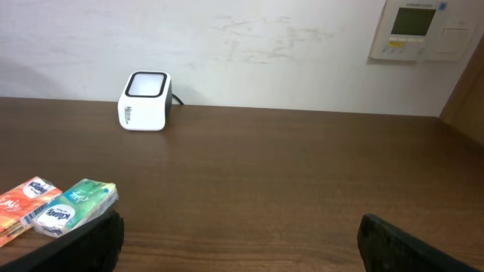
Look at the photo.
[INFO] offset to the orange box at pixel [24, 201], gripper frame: 9.8 inches left, 4.5 inches down and 5.9 inches forward
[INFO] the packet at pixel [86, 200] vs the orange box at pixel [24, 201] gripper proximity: the packet
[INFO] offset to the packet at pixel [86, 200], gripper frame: 7.2 inches left, 4.7 inches down and 6.2 inches forward
